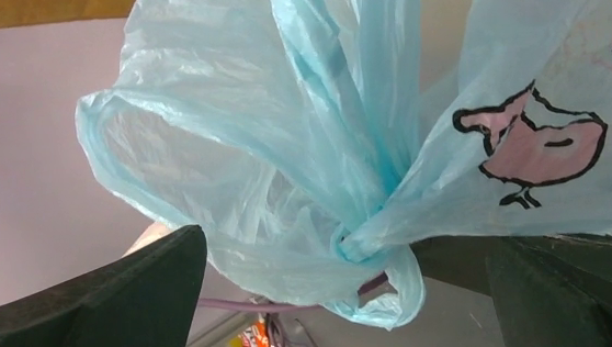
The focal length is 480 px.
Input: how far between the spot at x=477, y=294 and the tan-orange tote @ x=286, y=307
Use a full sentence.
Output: I'd need a view that shows the tan-orange tote, and this one doesn't.
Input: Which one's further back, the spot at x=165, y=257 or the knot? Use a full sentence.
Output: Of the spot at x=165, y=257 and the knot, the more distant from the viewpoint is the knot.
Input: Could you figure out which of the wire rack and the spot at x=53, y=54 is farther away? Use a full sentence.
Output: I can't answer that: there isn't a wire rack in the photo.
